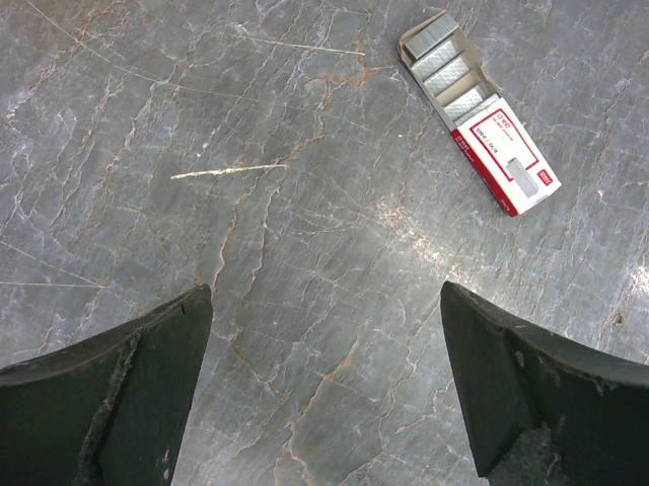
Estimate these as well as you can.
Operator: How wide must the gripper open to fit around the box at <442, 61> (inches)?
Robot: 1.6 inches
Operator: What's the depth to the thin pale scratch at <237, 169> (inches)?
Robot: 9.5 inches
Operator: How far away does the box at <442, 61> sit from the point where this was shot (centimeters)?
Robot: 26.0 centimeters
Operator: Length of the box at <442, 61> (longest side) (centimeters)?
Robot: 13.5 centimeters
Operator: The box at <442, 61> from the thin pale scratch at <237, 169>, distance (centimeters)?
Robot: 15.2 centimeters
